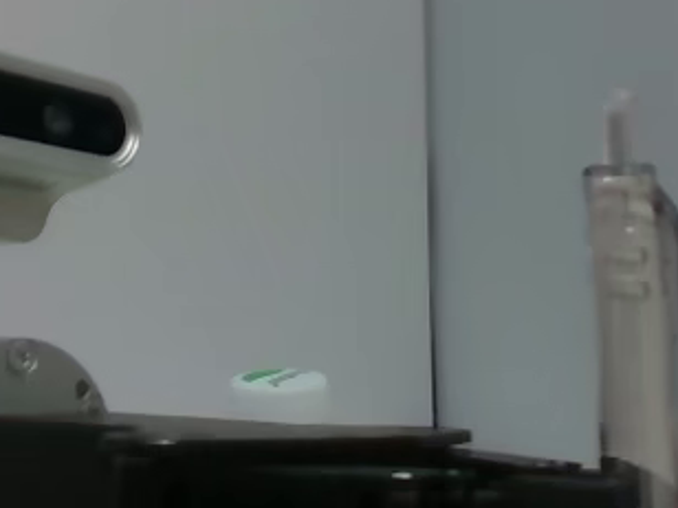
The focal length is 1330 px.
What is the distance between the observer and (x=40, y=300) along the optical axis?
2.661 ft

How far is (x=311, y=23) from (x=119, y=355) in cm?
24.7

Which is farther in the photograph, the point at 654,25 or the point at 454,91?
the point at 454,91

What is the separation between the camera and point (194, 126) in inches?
33.03

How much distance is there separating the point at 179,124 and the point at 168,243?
7.5 centimetres

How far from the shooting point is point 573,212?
0.773m

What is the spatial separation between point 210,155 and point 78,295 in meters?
0.121

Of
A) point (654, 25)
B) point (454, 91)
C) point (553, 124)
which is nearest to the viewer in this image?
point (654, 25)

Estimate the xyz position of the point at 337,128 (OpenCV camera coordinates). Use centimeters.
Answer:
(-0.1, -8.3, 88.2)

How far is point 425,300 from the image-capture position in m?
0.927

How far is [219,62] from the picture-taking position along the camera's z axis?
2.756 ft

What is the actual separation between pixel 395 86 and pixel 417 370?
0.198 meters

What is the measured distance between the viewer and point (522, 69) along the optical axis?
80.8 cm

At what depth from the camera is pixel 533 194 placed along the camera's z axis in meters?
0.810

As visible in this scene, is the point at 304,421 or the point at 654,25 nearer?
the point at 304,421

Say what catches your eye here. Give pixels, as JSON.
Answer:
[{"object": "pen", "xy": [641, 377]}]

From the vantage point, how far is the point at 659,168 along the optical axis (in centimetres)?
70.0

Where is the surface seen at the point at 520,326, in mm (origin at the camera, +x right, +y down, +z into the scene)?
(114, 46, 836)
